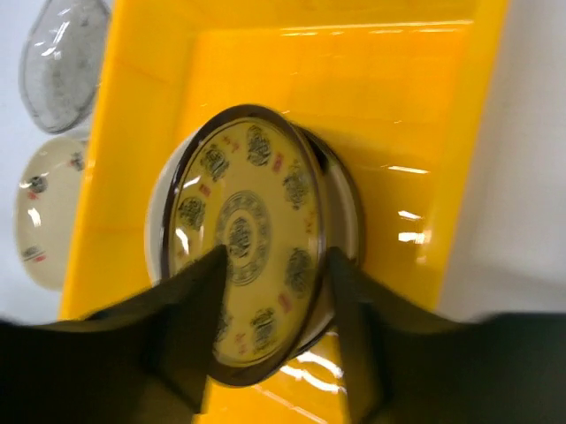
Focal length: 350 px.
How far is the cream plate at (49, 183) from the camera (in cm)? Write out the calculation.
Actual size: about 15.1 cm
Edges: (33, 279), (57, 137)
Size in pixels = sqrt((57 - 33)^2 + (279 - 137)^2) = 144 px
Depth = focal length * actual size / size in pixels = 350 * 15.1 / 144 = 36.7 cm
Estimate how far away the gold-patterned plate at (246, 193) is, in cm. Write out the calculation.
Actual size: about 15.4 cm
Edges: (229, 383), (257, 106)
Size in pixels = sqrt((257 - 229)^2 + (383 - 106)^2) = 278 px
Depth = focal length * actual size / size in pixels = 350 * 15.4 / 278 = 19.4 cm
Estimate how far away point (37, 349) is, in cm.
4.3
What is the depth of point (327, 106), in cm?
22.8
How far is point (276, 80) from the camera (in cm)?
24.7
